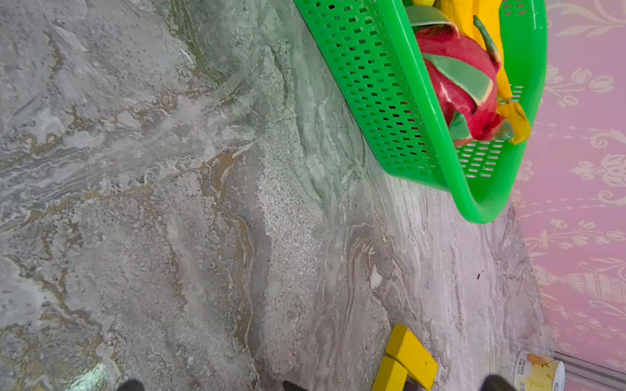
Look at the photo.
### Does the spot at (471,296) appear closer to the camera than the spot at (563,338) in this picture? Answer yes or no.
Yes

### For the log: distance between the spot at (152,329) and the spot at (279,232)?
Approximately 101 mm

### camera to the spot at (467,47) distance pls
Approximately 283 mm

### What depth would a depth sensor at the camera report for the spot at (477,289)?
Approximately 538 mm

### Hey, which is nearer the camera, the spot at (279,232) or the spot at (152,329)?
The spot at (152,329)

